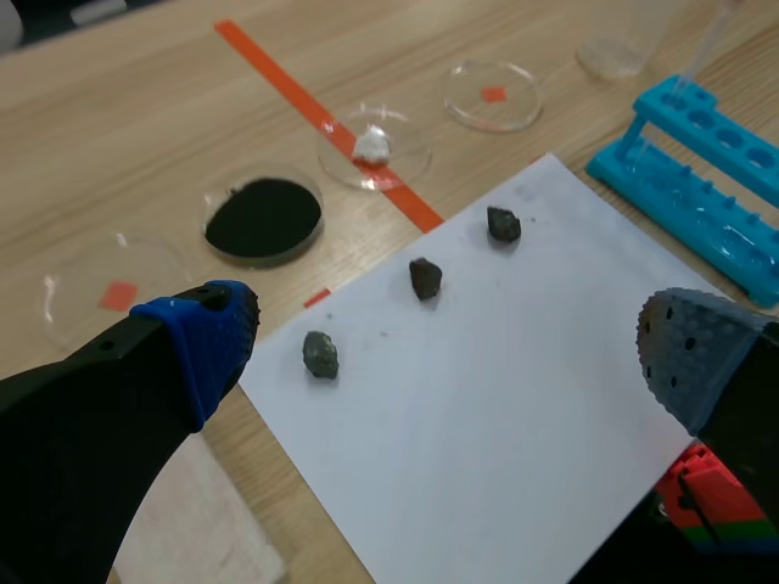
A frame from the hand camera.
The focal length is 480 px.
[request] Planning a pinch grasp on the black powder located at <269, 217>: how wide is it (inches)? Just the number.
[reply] 3.0
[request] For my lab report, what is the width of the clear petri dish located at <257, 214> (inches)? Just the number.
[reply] 3.5
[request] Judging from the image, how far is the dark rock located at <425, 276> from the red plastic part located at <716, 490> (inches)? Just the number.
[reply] 7.8
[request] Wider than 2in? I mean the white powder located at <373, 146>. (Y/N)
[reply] N
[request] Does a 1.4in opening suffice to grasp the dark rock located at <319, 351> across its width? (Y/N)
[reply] Y
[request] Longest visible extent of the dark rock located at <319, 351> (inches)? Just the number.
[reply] 1.0
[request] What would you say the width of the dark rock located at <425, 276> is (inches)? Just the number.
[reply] 0.8
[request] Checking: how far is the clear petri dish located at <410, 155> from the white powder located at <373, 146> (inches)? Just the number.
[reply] 1.3
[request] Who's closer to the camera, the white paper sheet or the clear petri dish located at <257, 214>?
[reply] white paper sheet
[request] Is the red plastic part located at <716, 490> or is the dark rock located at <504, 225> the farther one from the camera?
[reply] dark rock
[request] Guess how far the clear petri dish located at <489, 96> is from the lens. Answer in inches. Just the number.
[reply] 16.9
